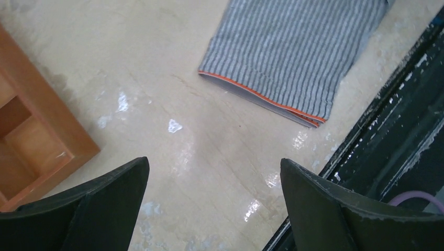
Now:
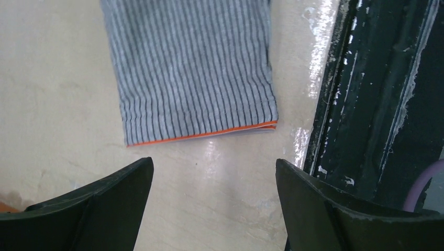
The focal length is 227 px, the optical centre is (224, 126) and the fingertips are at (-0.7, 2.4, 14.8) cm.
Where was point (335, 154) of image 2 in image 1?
[353, 168]
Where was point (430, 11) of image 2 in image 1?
out of view
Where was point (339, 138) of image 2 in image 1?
[360, 157]
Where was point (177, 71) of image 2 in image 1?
[272, 42]
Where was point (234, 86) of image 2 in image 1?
[306, 78]
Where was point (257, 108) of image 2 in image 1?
[315, 104]
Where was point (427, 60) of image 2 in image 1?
out of view
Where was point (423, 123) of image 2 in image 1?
[427, 173]
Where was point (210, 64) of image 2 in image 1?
[299, 52]
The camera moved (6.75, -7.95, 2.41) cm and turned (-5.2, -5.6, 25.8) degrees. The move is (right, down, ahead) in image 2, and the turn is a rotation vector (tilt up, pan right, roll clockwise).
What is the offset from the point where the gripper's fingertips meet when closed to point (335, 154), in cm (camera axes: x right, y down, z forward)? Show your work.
Match in image 1: (353, 168)
Lens distortion: small
Without the rotation = (353, 168) rotated by (5.2, 5.6, -25.8) degrees = (385, 81)
Parallax in y = 81 - 154 = -73 px
Pixels from centre = 81 - 126 = -45 px
Depth = (focal length * move down - pixels from centre * move ahead) / parallax = (227 * (-7.95) - (-45) * 2.41) / (-73) = (-1804.65 - (-108.45)) / (-73) = -1696.2 / (-73) = 23.2 cm
Right of the camera = (x - centre x) * depth / focal length = (335 - 224) * 23.2 / 227 = 11.3 cm
Down from the camera = (y - centre y) * depth / focal length = (154 - 126) * 23.2 / 227 = 2.9 cm
Offset = (right, down, depth) - fingertips = (11.3, 2.9, 23.2) - (-0.7, 2.4, 14.8) = (12.0, 0.5, 8.4) cm
Between the fingers? no
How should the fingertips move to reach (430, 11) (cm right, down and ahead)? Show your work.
Match in image 1: out of view, so can't triangulate
Depth ~ 20.0 cm
Right of the camera ~ 18.3 cm
Down from the camera ~ -10.3 cm
Offset = (right, down, depth) - fingertips = (18.3, -10.3, 20.0) - (-0.7, 2.4, 14.8) = (19.0, -12.7, 5.2) cm
Between the fingers? no
